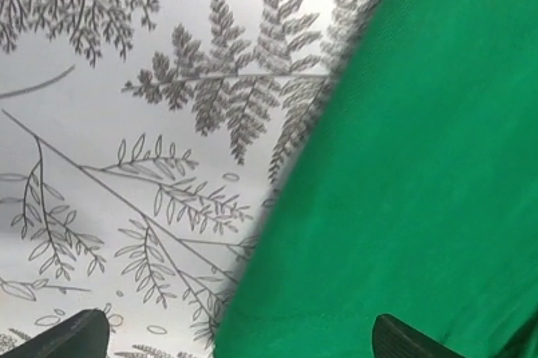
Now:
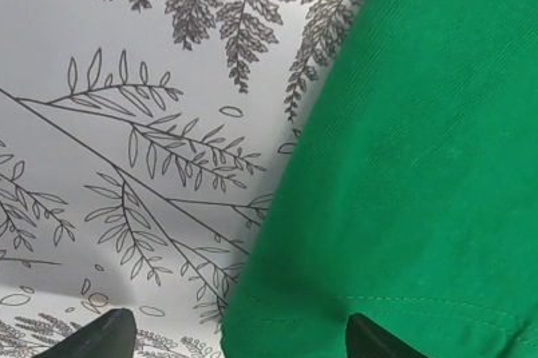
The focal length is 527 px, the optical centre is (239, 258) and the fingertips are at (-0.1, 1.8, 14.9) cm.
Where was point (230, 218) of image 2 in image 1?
[225, 254]
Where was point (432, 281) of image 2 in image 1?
[376, 302]
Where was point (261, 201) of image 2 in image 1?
[248, 241]
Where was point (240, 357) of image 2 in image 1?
out of view
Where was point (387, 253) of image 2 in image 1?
[341, 280]
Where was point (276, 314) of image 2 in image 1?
[260, 327]
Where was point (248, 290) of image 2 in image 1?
[237, 309]
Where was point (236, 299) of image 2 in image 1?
[227, 317]
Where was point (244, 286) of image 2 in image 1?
[234, 306]
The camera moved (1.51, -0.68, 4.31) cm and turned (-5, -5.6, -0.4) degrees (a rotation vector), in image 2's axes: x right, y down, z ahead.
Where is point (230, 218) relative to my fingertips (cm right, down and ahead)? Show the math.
Same point in image 1: (225, 254)
Lens distortion: small
Without the rotation = (225, 254) rotated by (5, 5.6, 0.4) degrees = (277, 208)
Shift in x = 277 - 230 = 47 px
Pixels from centre = 277 - 239 = 38 px
Depth = (focal length * move right - pixels from centre * move ahead) / shift = (527 * 1.51 - 38 * 4.31) / 47 = (795.77 - 163.78) / 47 = 631.99 / 47 = 13.4 cm
Right of the camera = (x - centre x) * depth / focal length = (230 - 239) * 13.4 / 527 = -0.2 cm
Down from the camera = (y - centre y) * depth / focal length = (218 - 258) * 13.4 / 527 = -1.0 cm
Offset = (right, down, depth) - fingertips = (-0.2, -1.0, 13.4) - (-0.1, 1.8, 14.9) = (-0.1, -2.8, -1.5) cm
Between the fingers? no
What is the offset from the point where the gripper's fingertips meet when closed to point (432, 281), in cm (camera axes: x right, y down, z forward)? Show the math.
Same point in image 1: (376, 302)
Lens distortion: small
Without the rotation = (376, 302) rotated by (5, 5.6, 0.4) degrees = (432, 258)
Shift in y = 258 - 281 = -23 px
Pixels from centre = 258 - 258 = 0 px
Depth = (focal length * move down - pixels from centre * move ahead) / shift = (527 * (-0.68) - 0 * 4.31) / (-23) = (-358.36 - 0) / (-23) = -358.36 / (-23) = 15.6 cm
Right of the camera = (x - centre x) * depth / focal length = (432 - 239) * 15.6 / 527 = 5.7 cm
Down from the camera = (y - centre y) * depth / focal length = (281 - 258) * 15.6 / 527 = 0.7 cm
Offset = (right, down, depth) - fingertips = (5.7, 0.7, 15.6) - (-0.1, 1.8, 14.9) = (5.8, -1.1, 0.7) cm
Between the fingers? no
